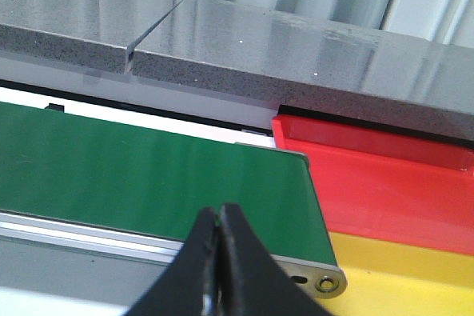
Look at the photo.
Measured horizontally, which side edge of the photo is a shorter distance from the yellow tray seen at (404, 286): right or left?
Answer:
right
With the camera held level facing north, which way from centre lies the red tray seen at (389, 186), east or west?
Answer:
east
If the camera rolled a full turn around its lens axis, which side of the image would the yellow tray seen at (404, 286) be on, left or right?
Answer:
right
